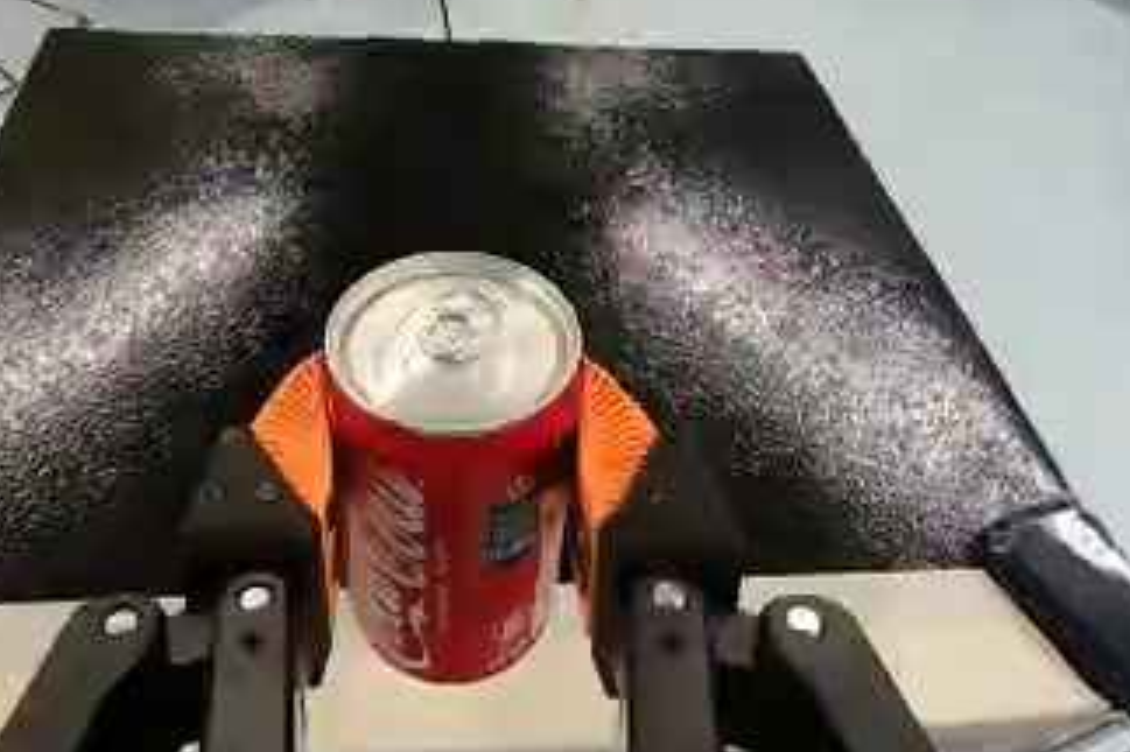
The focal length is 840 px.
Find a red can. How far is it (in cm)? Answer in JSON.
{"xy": [449, 348], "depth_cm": 17.4}
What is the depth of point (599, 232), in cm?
41.4
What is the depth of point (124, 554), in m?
0.29
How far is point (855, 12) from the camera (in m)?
2.26
